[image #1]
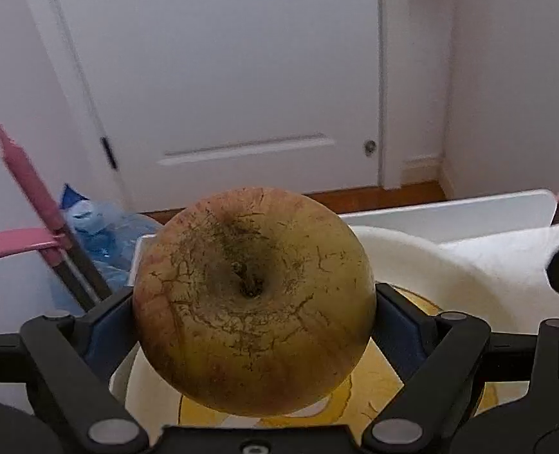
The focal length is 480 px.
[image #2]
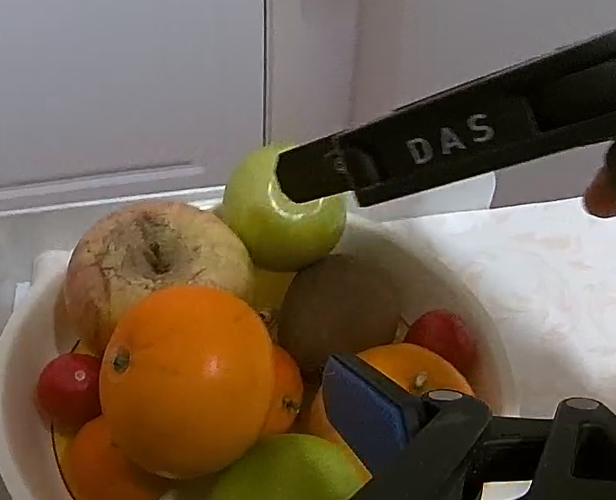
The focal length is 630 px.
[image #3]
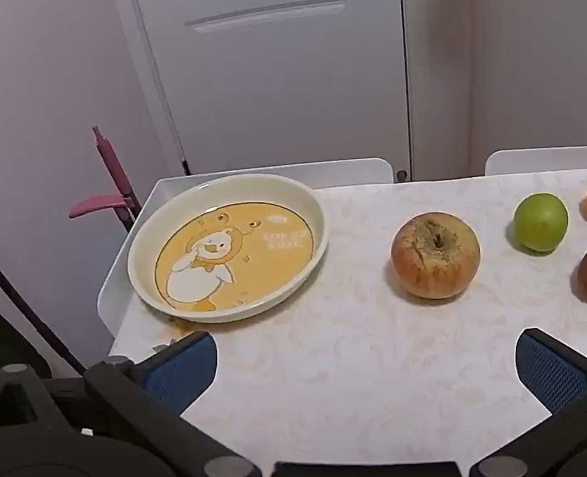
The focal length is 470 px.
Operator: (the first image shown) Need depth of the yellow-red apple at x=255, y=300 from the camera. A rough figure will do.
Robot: around 123 millimetres
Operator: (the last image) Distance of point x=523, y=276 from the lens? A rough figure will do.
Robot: around 375 millimetres
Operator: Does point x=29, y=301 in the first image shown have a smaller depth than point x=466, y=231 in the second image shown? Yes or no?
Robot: no
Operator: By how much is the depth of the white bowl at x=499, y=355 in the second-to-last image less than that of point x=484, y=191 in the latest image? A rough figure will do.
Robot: 228 millimetres
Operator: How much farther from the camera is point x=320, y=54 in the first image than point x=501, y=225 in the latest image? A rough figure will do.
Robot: 685 millimetres
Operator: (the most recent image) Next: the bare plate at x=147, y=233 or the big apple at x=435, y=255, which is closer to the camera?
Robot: the big apple
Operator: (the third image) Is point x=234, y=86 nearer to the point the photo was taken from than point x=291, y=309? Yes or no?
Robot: no
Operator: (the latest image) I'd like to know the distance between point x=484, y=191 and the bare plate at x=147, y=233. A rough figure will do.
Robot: around 361 millimetres
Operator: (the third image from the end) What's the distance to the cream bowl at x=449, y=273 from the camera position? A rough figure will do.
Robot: around 254 millimetres
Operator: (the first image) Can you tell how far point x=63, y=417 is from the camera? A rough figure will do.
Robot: around 65 millimetres
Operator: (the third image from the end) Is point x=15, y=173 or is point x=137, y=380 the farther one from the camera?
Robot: point x=15, y=173
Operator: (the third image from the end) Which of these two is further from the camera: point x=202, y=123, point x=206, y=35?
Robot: point x=202, y=123
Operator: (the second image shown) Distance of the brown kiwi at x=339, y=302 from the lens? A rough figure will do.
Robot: around 249 millimetres
